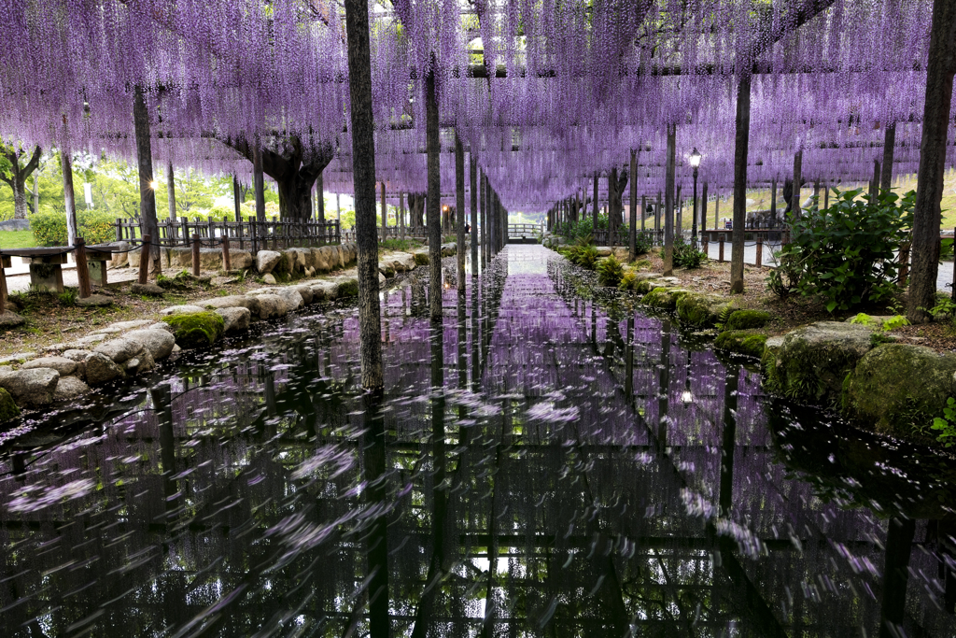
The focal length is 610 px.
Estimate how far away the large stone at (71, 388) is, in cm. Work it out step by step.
Edges: (53, 397), (88, 387)
Real span ≈ 30.2 cm
Span in the image = sqrt((88 - 53)^2 + (397 - 387)^2) = 36 px
Depth = focal length * real span / span in the image = 610 * 30.2 / 36 = 511.7 cm
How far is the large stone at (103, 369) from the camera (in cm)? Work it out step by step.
Edges: (85, 374), (126, 374)
Real span ≈ 36.3 cm
Span in the image = 126 - 85 = 41 px
Depth = focal length * real span / span in the image = 610 * 36.3 / 41 = 540.1 cm
